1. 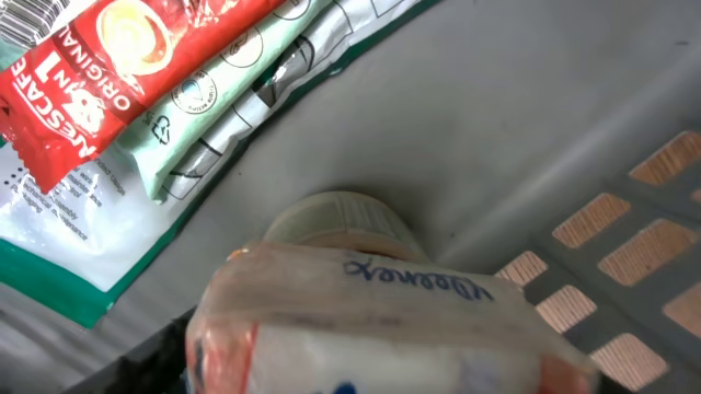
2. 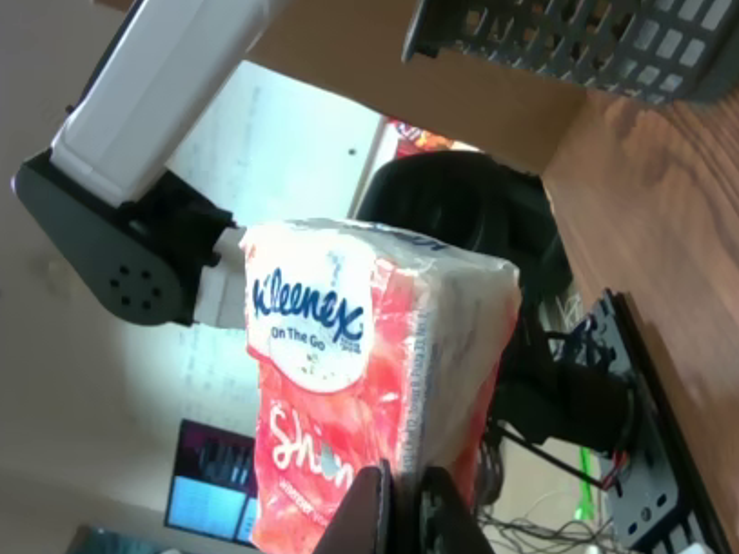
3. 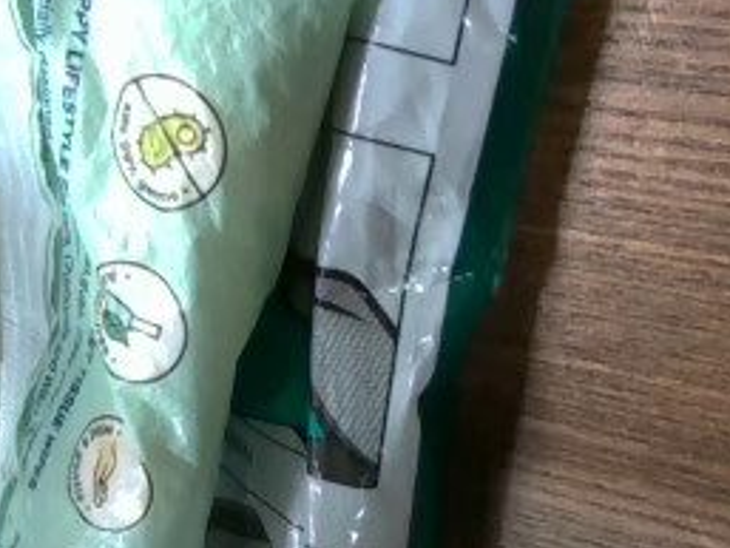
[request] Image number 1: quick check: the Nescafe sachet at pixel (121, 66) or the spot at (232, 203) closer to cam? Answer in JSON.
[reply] {"result": "Nescafe sachet at pixel (121, 66)"}
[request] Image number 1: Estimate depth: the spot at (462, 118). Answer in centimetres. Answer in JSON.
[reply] {"result_cm": 14.2}
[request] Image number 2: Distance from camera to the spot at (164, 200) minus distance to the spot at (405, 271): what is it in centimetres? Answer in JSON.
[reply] {"result_cm": 31.4}
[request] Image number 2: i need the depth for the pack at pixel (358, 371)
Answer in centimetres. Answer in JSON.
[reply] {"result_cm": 9.8}
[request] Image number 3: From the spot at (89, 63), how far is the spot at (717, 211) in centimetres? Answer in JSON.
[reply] {"result_cm": 6.5}
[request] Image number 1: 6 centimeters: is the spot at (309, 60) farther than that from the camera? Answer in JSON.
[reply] {"result": true}
